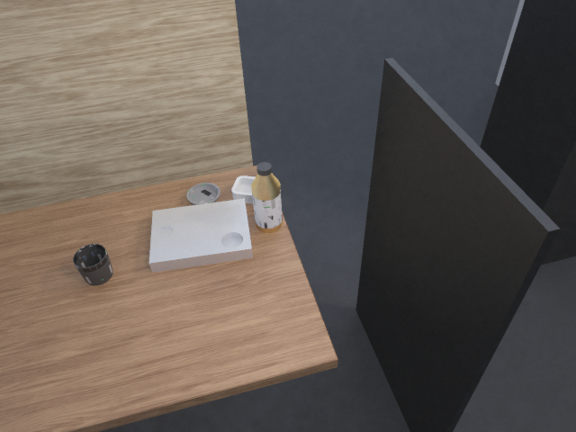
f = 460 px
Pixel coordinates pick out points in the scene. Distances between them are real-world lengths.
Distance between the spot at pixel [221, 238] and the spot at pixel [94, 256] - 26.6 centimeters
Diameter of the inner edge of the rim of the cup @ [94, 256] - 6.1 centimeters
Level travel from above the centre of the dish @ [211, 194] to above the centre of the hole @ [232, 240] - 19.1 centimeters
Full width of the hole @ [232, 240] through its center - 4.7 centimeters
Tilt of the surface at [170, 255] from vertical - 89 degrees
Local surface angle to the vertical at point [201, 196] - 90 degrees
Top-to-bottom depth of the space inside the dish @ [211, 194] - 1.4 centimeters
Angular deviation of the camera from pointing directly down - 46 degrees
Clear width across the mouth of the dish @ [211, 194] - 7.2 centimeters
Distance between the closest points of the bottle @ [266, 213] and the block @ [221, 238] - 1.6 centimeters
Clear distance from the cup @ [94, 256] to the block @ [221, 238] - 7.9 centimeters
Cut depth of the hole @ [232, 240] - 1.3 centimeters
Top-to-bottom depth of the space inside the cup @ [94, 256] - 5.5 centimeters
